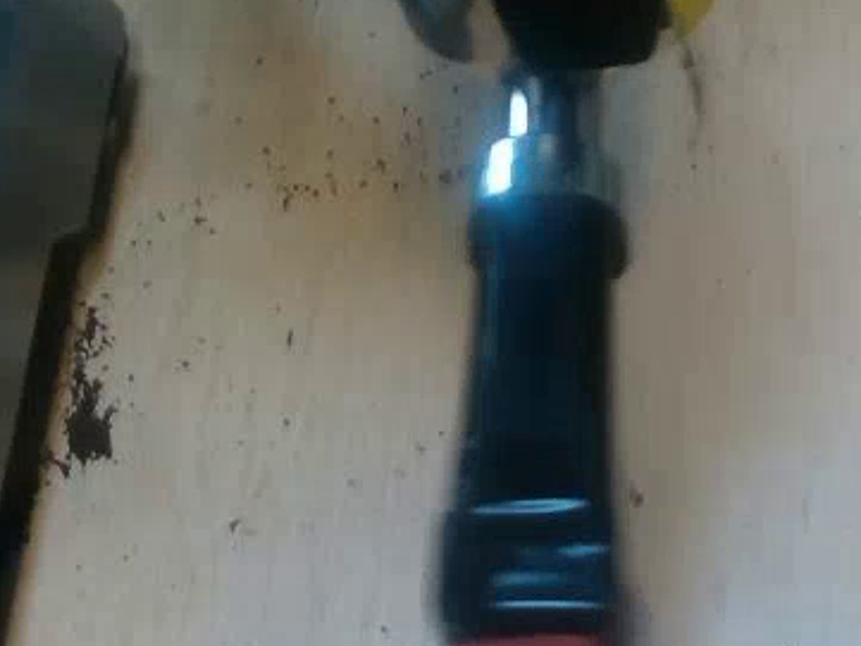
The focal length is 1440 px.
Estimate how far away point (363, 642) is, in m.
0.34
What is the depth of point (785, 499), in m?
0.34
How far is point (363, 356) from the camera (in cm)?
37.6
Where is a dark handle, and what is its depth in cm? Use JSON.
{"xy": [525, 568], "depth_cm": 18.9}
